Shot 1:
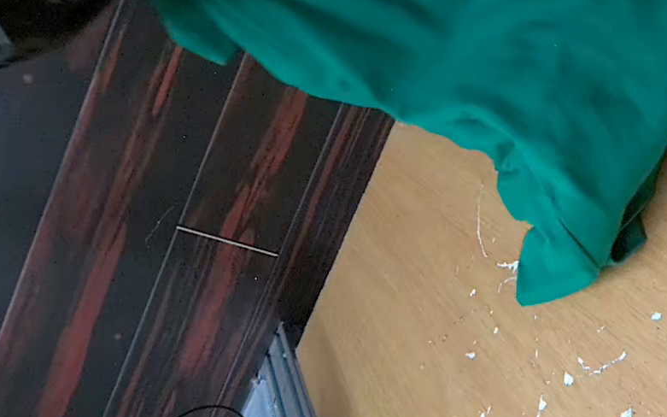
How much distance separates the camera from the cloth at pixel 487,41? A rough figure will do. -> The distance between the lens and the cloth at pixel 487,41 is 32 cm.
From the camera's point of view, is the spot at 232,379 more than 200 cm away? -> No.
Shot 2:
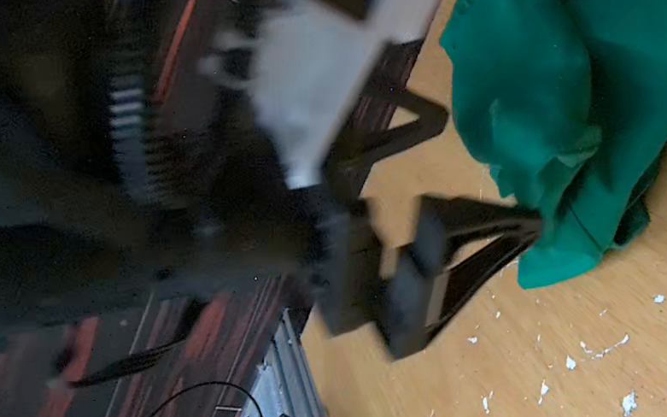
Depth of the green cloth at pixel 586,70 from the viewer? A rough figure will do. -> In this image, the depth of the green cloth at pixel 586,70 is roughly 27 cm.
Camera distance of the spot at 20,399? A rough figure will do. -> The camera depth at the spot at 20,399 is 79 cm.
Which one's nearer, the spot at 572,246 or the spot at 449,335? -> Weighing the spot at 572,246 against the spot at 449,335 for camera distance, the nearer is the spot at 572,246.
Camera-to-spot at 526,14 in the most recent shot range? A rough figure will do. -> The depth of the spot at 526,14 in the most recent shot is 30 cm.
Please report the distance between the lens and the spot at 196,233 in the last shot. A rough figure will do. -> The range from the camera to the spot at 196,233 in the last shot is 22 cm.
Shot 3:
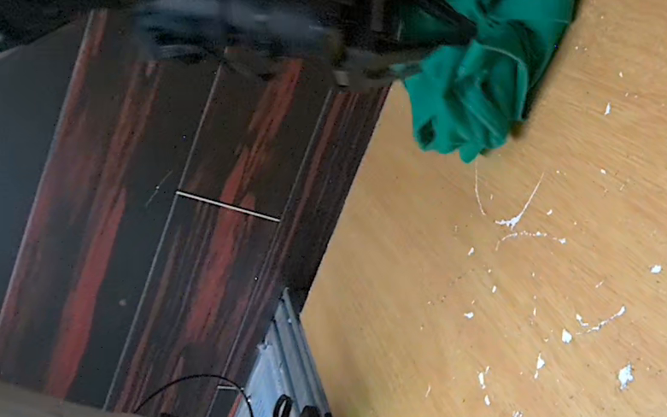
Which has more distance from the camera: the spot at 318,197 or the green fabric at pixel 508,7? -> Measured from the camera, the farther of the green fabric at pixel 508,7 and the spot at 318,197 is the spot at 318,197.
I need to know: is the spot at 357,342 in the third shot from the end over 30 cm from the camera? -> Yes.
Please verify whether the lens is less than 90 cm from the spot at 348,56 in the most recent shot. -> Yes.
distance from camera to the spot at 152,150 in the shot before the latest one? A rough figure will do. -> The spot at 152,150 in the shot before the latest one has a depth from the camera of 19 cm.
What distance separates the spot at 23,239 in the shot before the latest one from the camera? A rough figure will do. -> The z-distance from the camera to the spot at 23,239 in the shot before the latest one is 21 cm.
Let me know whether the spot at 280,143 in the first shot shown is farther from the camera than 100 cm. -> No.
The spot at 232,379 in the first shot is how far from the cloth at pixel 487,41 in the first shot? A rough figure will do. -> The real-world distance between the cloth at pixel 487,41 in the first shot and the spot at 232,379 in the first shot is approximately 62 cm.
